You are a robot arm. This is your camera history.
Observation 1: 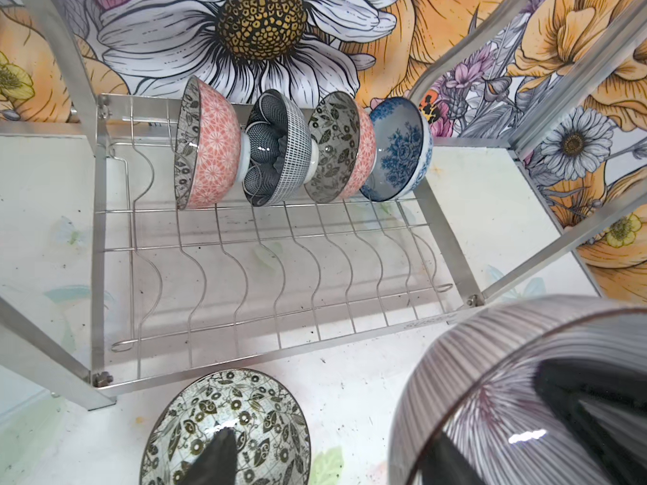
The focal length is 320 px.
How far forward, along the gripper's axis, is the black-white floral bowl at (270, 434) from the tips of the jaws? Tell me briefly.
13.0 cm forward.

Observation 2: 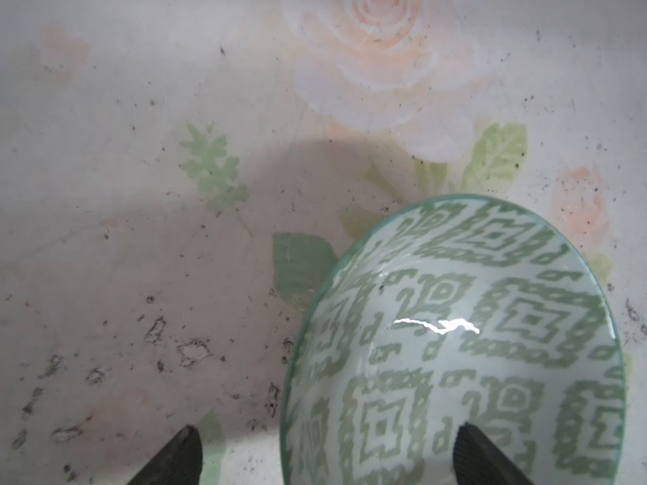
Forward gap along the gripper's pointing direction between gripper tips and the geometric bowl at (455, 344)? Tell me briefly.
Looks like 5.2 cm.

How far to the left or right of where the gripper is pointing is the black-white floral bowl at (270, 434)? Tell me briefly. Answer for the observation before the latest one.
Approximately 5.0 cm to the left.

